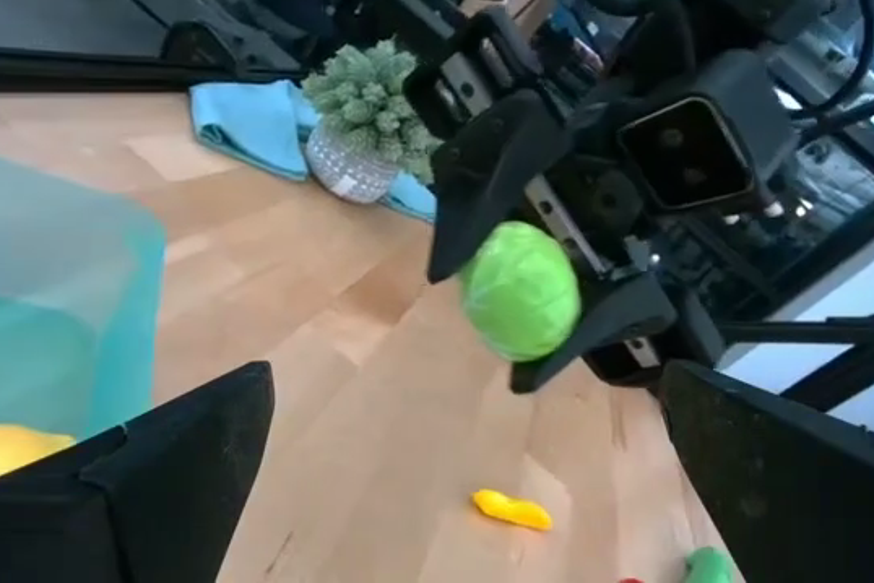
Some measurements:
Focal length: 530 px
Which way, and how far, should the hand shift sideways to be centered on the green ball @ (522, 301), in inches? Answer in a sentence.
Compared with the fingertips, the green ball @ (522, 301) sits off to the side by 1.1 in to the right.
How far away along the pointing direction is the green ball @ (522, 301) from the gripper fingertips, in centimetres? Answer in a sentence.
Ignoring sideways offset, the green ball @ (522, 301) is ahead of the fingertips along the gripper's axis by 7.1 cm.
